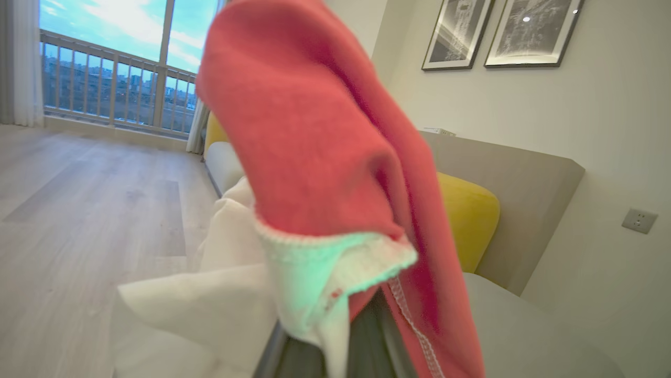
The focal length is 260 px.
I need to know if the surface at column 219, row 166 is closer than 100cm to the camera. no
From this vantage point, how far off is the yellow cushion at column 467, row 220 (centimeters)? roughly 104.7cm
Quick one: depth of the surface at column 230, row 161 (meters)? roughly 1.896m
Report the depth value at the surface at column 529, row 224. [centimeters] roughly 104.9cm
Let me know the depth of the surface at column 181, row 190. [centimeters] roughly 209.5cm
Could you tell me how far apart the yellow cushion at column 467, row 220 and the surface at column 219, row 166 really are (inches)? roughly 73.6in
